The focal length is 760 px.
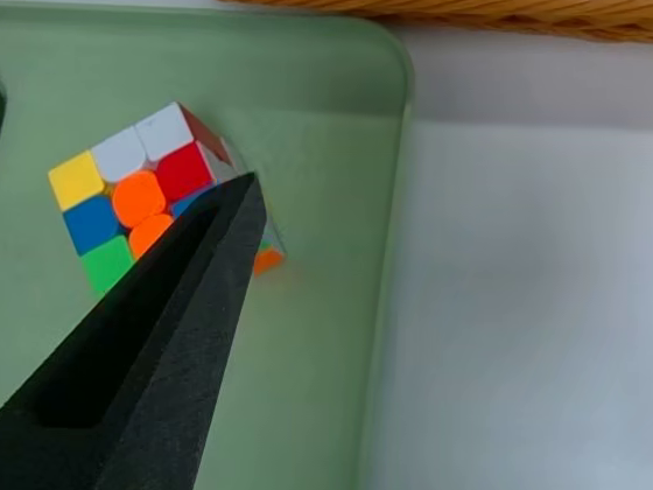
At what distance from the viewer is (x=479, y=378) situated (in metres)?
0.296

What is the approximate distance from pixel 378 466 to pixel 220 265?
0.214 metres

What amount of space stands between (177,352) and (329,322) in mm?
228

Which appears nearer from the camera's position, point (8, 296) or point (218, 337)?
point (218, 337)

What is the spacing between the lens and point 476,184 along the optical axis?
315 mm

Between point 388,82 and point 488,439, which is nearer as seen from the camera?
point 488,439

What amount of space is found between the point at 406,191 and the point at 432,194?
0.011 m

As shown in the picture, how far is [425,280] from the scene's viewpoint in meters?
0.312

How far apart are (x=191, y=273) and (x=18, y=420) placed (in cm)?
2.6

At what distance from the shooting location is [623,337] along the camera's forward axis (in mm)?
283

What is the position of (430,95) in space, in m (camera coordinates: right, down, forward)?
(0.046, -0.066, 0.330)

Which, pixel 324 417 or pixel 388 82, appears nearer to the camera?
pixel 324 417

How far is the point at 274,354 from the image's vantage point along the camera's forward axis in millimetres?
322

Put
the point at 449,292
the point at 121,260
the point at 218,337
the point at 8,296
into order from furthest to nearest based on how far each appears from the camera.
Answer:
the point at 8,296 > the point at 449,292 > the point at 121,260 > the point at 218,337

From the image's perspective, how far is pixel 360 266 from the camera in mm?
320

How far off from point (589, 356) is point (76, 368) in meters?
0.238

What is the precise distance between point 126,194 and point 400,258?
0.107m

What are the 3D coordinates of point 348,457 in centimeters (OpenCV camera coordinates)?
(0.9, 8.4, 30.3)

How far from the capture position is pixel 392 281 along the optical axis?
316 mm

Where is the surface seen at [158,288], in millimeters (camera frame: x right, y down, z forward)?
(-20, 5, 100)

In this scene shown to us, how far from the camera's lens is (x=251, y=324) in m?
0.328

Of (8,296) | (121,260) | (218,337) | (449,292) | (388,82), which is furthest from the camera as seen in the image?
(8,296)

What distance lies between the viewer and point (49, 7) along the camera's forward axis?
383mm
